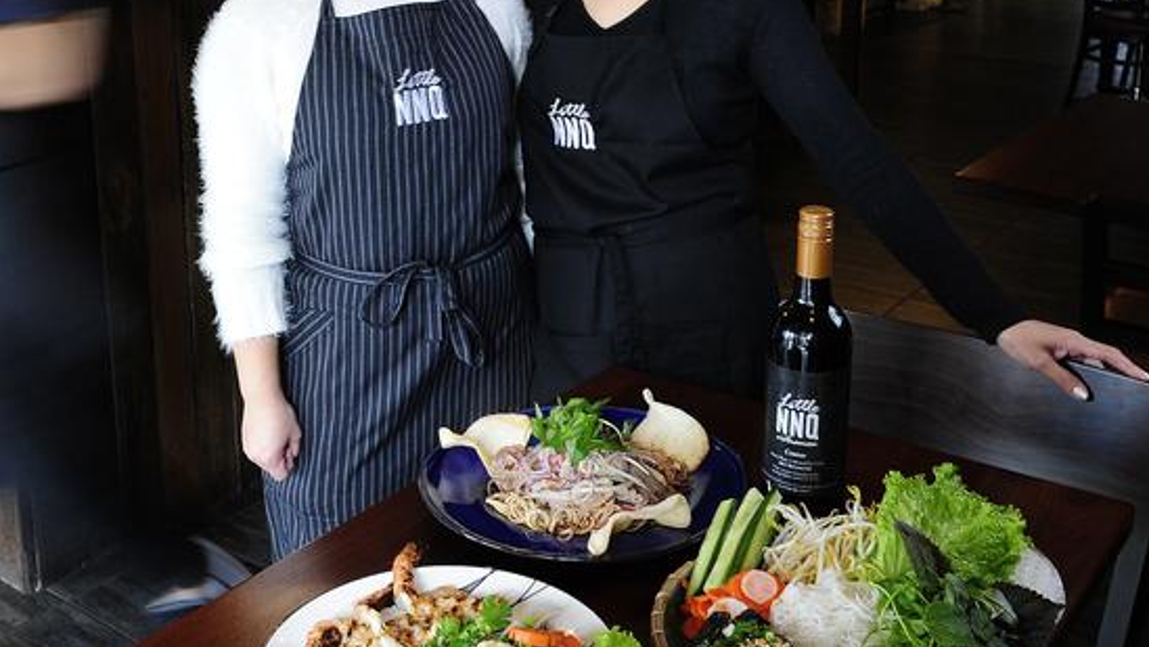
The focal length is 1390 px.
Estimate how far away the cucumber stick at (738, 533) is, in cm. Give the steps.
Edge pixels: (757, 489), (715, 587)
Real span ~ 9.9 cm
Span in the image = sqrt((757 - 715)**2 + (587 - 489)**2) = 107 px
Depth = focal length * real span / span in the image = 1390 * 9.9 / 107 = 128.6 cm
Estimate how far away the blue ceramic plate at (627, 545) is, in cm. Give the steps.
Edge pixels: (444, 527), (736, 453)
Real span ~ 31.8 cm
Span in the image = sqrt((736 - 444)**2 + (527 - 453)**2) = 301 px
Depth = focal length * real span / span in the image = 1390 * 31.8 / 301 = 146.9 cm
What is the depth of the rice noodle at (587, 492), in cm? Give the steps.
Edge pixels: (487, 494), (690, 507)
Real span ~ 21.4 cm
Span in the image = sqrt((690 - 487)**2 + (507 - 494)**2) = 203 px
Depth = focal length * real span / span in the image = 1390 * 21.4 / 203 = 146.5 cm
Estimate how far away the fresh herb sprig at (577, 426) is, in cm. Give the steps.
Edge pixels: (531, 434), (624, 434)
Real span ~ 10.0 cm
Span in the image = 624 - 531 = 93 px
Depth = focal length * real span / span in the image = 1390 * 10.0 / 93 = 149.5 cm
